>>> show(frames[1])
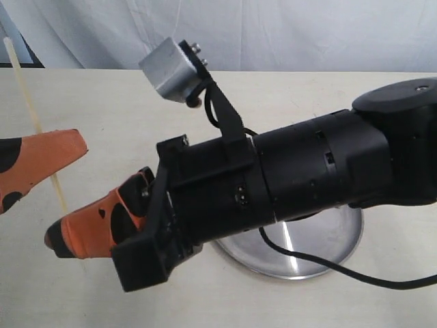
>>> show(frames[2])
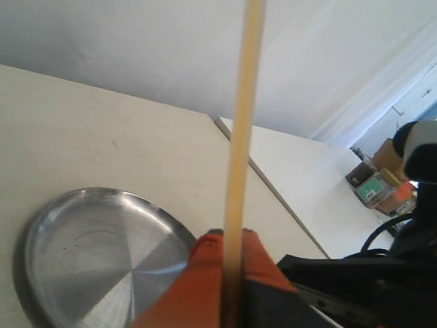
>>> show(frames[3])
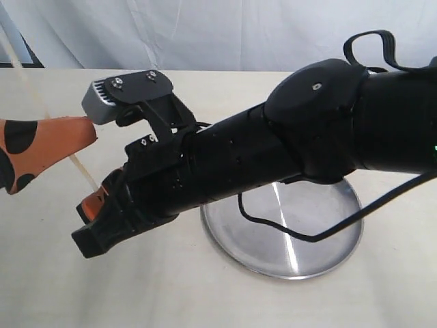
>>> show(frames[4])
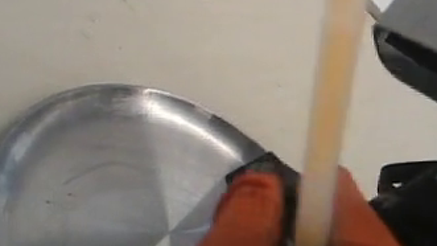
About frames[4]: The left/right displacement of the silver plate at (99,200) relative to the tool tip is 13.4 cm left.
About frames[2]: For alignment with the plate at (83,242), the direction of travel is left.
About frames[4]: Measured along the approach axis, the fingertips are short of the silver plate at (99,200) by 27.7 cm.
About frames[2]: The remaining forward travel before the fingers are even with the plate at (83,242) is 27.5 cm.
